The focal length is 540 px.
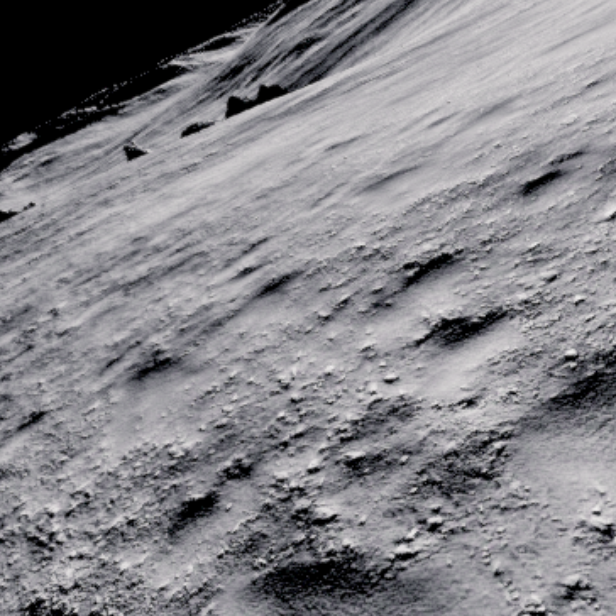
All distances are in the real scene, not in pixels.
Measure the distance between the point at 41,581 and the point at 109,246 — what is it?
43.6 ft

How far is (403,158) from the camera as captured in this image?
816 cm

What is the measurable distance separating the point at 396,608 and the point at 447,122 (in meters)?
7.44

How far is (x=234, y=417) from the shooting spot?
187 inches

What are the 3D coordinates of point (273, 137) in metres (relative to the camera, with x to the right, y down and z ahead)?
(-1.24, -5.89, 18.06)

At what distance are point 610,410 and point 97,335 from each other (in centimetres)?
814

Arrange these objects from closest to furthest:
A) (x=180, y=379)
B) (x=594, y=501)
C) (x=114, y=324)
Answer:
(x=594, y=501) < (x=180, y=379) < (x=114, y=324)

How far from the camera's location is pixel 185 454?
185 inches

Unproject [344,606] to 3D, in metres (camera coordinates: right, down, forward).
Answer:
(0.16, 1.42, 2.82)

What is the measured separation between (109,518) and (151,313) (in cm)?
443

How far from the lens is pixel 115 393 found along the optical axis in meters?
6.63

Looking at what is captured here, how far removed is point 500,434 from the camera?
3.12 m

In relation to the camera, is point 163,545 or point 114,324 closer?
point 163,545

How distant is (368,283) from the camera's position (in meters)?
5.39

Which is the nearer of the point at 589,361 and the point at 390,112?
the point at 589,361

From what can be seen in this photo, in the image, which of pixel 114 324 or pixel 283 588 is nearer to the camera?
pixel 283 588

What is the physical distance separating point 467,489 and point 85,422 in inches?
194

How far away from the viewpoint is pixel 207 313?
7.12 meters

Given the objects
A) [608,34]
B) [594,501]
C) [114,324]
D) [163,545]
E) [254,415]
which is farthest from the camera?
[114,324]

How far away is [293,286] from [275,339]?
98 cm

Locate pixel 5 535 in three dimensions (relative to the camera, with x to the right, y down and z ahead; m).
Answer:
(-2.92, 2.16, 5.19)

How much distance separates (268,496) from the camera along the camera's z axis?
3760 mm

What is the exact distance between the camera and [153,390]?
6.12 metres
